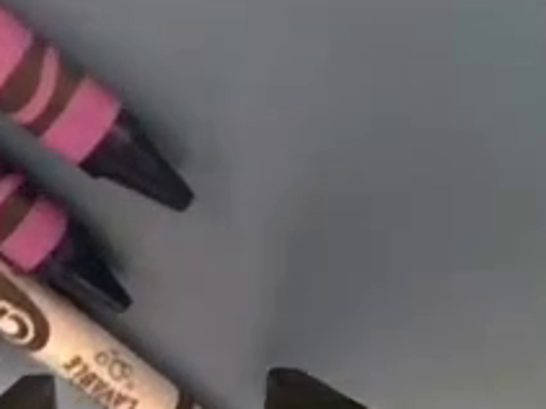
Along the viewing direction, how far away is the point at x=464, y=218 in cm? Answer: approx. 10 cm
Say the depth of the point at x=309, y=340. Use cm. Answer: approx. 11 cm
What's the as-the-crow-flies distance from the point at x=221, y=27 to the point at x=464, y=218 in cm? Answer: approx. 4 cm
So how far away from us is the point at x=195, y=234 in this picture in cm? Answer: approx. 10 cm
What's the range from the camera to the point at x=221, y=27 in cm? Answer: approx. 9 cm
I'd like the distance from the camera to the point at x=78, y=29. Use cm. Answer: approx. 9 cm
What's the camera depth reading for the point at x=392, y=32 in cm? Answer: approx. 9 cm
